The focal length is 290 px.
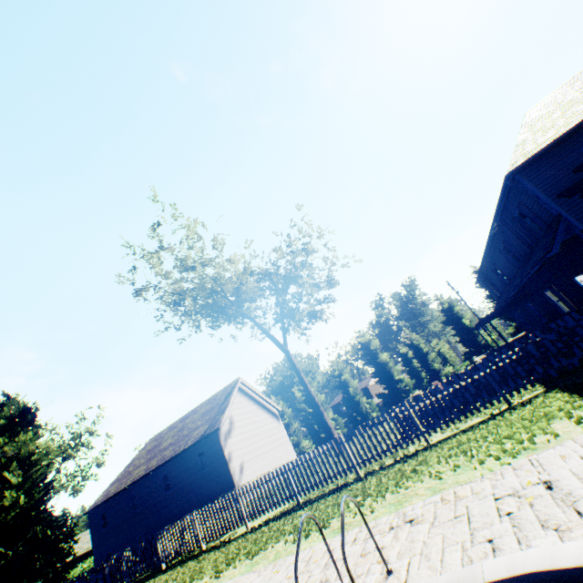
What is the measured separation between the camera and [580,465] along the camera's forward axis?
3.65 meters

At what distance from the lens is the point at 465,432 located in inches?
321

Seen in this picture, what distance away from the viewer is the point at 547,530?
2.88m

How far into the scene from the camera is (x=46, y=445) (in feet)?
100

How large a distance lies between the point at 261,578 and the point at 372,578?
317 centimetres

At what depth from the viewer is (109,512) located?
29812 mm

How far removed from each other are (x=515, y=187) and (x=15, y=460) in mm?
29442

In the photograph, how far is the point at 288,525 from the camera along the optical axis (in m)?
8.55

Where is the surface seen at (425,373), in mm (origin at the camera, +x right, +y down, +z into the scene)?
(16248, 9859, 35250)

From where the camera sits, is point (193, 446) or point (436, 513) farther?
point (193, 446)

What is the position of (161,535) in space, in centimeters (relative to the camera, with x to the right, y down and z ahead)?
(-602, 1130, 1352)

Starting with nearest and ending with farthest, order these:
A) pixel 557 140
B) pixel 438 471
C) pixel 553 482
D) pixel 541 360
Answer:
pixel 553 482 < pixel 438 471 < pixel 541 360 < pixel 557 140

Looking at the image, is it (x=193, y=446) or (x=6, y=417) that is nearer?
(x=6, y=417)

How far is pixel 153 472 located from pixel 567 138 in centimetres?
3761

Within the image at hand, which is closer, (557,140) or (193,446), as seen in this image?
(557,140)

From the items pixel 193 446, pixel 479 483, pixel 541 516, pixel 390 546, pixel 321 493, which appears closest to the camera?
pixel 541 516

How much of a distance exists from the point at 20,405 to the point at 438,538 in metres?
24.2

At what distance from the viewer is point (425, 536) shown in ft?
13.0

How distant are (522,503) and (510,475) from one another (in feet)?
3.20

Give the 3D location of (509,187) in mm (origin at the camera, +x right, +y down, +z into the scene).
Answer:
(9806, -4688, 13102)

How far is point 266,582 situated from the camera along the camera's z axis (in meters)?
5.34

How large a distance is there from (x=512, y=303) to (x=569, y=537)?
23.9 metres

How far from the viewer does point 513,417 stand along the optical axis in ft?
23.1
